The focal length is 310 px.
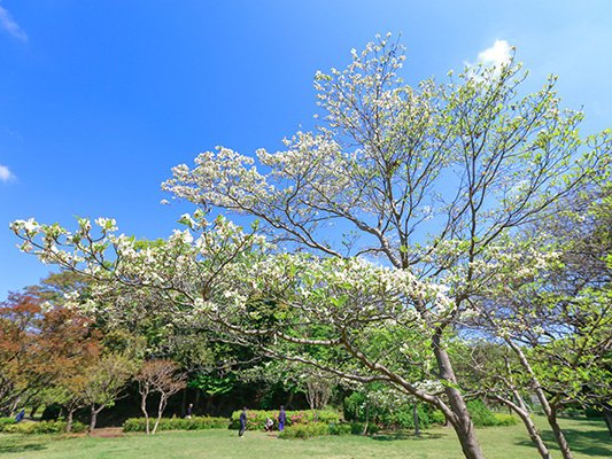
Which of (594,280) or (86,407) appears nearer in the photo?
(594,280)

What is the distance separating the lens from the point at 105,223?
153 inches

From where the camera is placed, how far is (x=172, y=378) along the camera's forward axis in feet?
75.8

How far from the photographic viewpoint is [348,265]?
4396mm

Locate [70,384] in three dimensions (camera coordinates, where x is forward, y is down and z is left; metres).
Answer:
(14.84, 7.31, 11.05)

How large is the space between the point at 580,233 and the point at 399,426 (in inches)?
764

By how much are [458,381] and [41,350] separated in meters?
14.6

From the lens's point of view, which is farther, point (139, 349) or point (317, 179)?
point (139, 349)

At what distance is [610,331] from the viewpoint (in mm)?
4912

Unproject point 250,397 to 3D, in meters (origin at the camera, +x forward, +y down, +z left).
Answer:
(28.09, 15.25, 4.96)

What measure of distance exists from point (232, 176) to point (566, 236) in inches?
355

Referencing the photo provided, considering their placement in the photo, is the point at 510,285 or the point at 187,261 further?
the point at 510,285

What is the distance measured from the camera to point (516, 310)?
692 cm

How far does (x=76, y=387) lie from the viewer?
49.5ft

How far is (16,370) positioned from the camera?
11.1m

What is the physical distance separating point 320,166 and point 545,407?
7418mm

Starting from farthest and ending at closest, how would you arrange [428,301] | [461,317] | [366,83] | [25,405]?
[25,405]
[366,83]
[461,317]
[428,301]

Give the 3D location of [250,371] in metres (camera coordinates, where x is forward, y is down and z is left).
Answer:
(7.47, 3.42, 1.32)

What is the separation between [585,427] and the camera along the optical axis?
22949 mm

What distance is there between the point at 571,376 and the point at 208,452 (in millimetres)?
13093

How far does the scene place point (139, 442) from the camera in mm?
15811

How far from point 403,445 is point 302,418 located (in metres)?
7.17

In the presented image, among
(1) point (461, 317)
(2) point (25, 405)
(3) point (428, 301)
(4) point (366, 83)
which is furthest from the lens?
(2) point (25, 405)
